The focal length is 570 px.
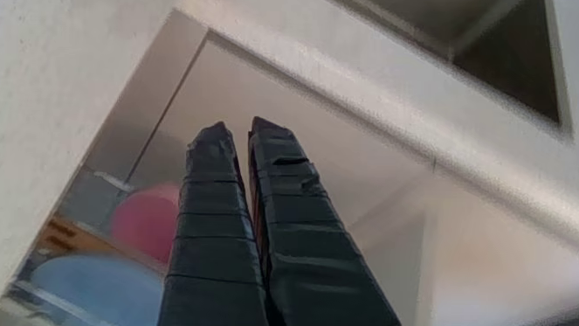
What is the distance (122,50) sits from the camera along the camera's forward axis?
0.495 meters

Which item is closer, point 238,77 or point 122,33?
point 122,33

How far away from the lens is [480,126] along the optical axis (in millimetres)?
697

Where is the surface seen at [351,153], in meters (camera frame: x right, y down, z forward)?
(0.075, -0.012, 0.751)

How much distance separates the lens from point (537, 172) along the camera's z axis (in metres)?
0.698

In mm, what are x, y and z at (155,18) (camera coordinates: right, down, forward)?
(-133, -141, 539)

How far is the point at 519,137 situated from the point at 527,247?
0.167m

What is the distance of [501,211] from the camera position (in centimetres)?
75.8

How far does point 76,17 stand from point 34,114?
0.122 meters

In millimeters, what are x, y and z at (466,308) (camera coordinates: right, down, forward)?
(273, 230, 942)

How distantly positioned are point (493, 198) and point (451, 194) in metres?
0.049

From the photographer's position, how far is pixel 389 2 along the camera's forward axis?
1.153m

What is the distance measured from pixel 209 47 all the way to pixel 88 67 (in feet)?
0.741

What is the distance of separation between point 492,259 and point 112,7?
2.016 ft

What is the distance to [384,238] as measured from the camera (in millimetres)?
798

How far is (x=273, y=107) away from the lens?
0.718 meters

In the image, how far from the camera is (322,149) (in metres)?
0.754

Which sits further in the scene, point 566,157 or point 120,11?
point 566,157

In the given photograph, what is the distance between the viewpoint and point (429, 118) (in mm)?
665

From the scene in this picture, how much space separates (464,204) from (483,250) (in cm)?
10.0
